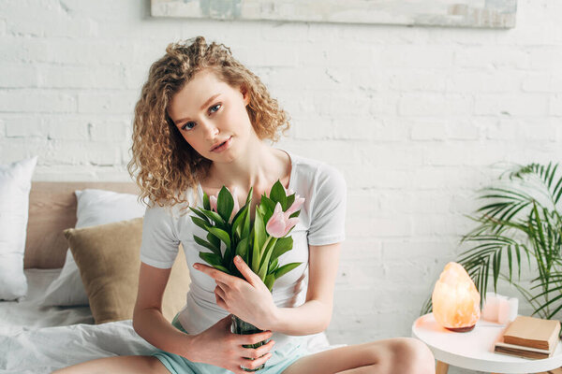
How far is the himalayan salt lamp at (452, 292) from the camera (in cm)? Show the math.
Edges: (456, 262), (456, 331)
Actual span ≈ 23.3 cm
Apparent span = 331 - 262 = 69 px
Focal length ≈ 530 px
Depth = focal length × actual span / apparent span = 530 × 23.3 / 69 = 179.0 cm
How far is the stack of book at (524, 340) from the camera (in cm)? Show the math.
Edges: (500, 334), (559, 341)
Actual span ≈ 18.4 cm
Apparent span = √((559 - 500)² + (341 - 334)²) = 59 px
Depth = focal length × actual span / apparent span = 530 × 18.4 / 59 = 165.3 cm
